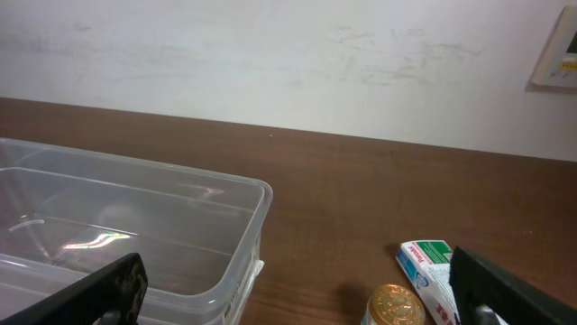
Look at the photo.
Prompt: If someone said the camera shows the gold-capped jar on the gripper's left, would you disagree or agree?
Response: disagree

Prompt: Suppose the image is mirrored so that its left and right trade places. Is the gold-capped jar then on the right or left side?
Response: left

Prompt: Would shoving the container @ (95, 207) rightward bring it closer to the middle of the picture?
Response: yes

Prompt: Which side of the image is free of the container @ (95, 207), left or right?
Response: right

